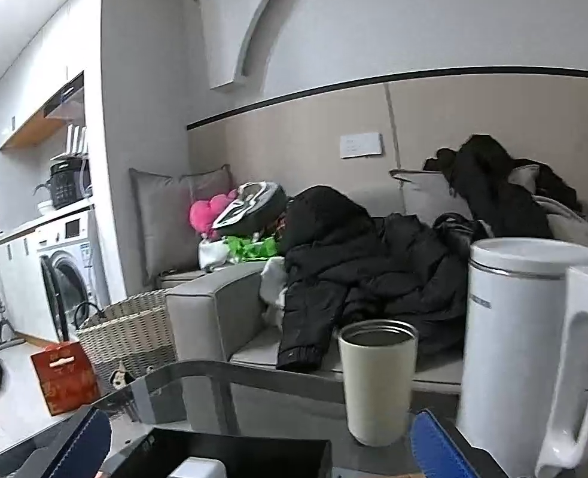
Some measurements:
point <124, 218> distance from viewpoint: 1440mm
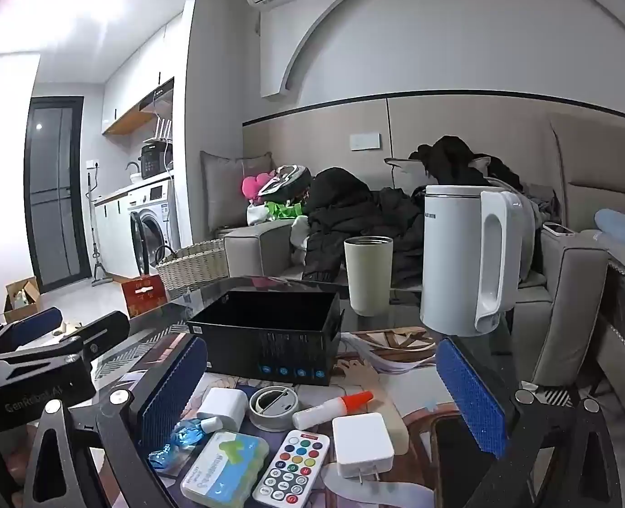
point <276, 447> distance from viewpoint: 206mm
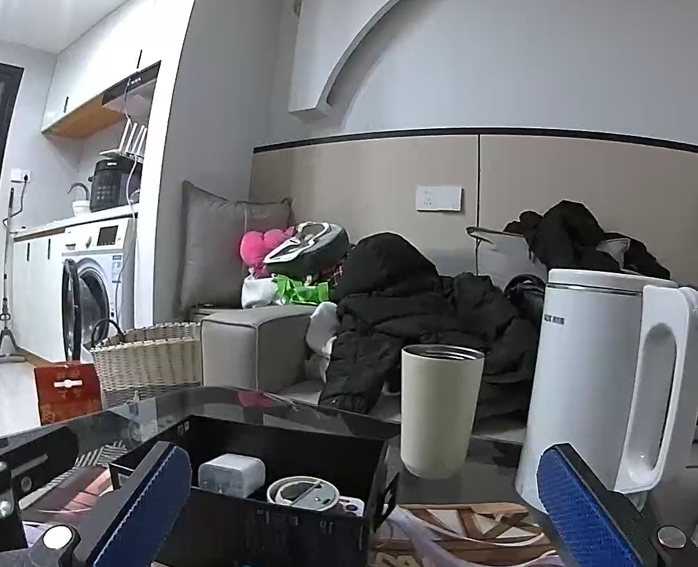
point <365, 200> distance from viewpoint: 1644mm
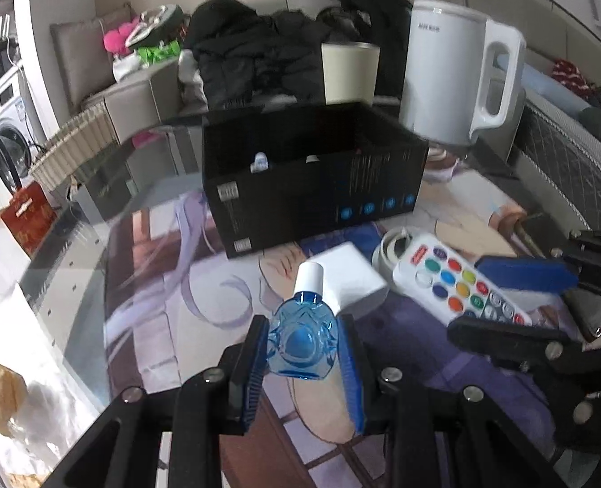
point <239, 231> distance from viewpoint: 199mm
